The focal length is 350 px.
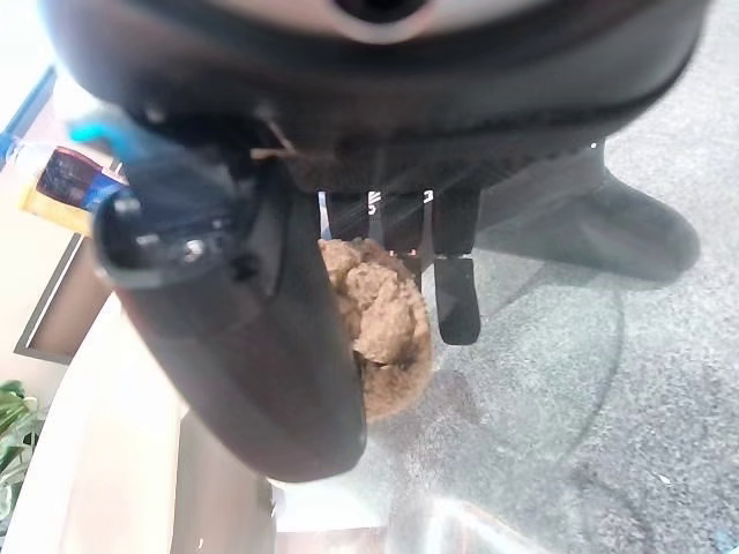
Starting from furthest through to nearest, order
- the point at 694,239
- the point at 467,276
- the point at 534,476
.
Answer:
1. the point at 534,476
2. the point at 694,239
3. the point at 467,276

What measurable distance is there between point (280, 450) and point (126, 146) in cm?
6.7

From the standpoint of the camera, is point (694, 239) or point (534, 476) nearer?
point (694, 239)

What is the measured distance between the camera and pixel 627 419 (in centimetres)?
38.4

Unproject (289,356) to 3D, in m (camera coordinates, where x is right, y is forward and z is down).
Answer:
(-0.015, 0.065, 0.013)

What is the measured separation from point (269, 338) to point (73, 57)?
0.05 metres

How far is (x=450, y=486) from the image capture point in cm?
49.7

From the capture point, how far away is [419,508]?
520mm

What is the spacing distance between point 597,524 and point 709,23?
2.211 feet

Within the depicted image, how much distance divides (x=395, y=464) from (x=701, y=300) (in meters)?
0.47

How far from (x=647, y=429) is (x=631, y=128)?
40.7cm

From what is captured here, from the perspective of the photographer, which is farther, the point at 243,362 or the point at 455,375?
the point at 455,375

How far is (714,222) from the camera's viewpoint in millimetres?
391

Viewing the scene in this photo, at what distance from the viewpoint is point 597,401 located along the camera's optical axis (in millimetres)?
411

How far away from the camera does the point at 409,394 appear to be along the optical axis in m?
0.10

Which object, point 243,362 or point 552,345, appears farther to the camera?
point 552,345

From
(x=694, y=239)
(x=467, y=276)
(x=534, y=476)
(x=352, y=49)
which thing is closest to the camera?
(x=352, y=49)

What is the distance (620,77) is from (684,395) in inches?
17.78

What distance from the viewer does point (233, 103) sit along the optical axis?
0.05 m

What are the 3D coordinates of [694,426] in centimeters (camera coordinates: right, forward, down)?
(32.8, 34.4, 13.8)

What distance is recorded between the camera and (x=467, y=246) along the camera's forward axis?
0.12 metres

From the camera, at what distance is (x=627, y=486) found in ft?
1.19

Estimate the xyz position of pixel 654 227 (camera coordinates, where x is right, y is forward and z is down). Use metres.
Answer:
(0.283, 0.341, -0.059)
